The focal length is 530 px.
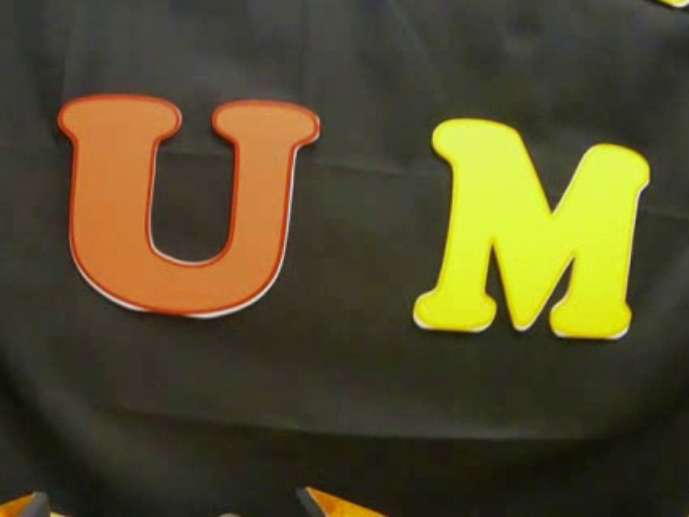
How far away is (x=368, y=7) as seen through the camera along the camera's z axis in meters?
0.579

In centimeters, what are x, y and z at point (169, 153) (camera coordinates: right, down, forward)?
(-20.2, -14.4, 57.6)

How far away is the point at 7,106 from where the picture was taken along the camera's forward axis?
52.9 cm

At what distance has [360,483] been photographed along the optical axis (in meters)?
0.642

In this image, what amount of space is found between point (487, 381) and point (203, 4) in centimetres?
64.9

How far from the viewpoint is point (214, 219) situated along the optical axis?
1.949 feet

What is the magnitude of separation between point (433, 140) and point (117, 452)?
605mm

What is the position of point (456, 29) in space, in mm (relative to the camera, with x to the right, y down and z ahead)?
(162, -322, 594)

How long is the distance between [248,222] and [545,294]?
1.302 feet

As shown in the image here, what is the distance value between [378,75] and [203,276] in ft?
1.149

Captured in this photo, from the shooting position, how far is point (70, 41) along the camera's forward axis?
537mm

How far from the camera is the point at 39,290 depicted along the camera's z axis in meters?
0.563

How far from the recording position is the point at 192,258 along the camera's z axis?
23.45 inches

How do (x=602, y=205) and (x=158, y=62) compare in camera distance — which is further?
(x=602, y=205)

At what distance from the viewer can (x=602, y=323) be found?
65.2 centimetres

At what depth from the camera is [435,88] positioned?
1.986 ft

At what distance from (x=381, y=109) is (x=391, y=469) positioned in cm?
51.7

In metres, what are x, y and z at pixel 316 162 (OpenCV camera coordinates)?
(-0.029, -0.127, 0.599)

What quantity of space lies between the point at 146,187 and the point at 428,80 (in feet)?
1.236

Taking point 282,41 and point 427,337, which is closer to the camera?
point 282,41
